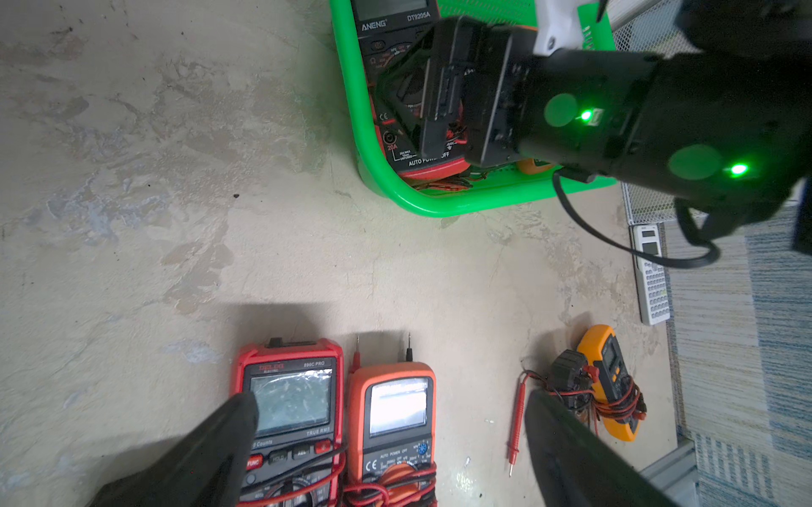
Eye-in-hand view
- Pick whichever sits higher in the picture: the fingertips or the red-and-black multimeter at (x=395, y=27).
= the red-and-black multimeter at (x=395, y=27)
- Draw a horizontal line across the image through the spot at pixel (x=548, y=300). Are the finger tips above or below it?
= below
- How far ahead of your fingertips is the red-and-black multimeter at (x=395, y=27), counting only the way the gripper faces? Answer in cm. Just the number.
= 21.6
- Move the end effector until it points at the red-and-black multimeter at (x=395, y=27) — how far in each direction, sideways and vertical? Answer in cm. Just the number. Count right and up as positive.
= [0.2, 13.2]
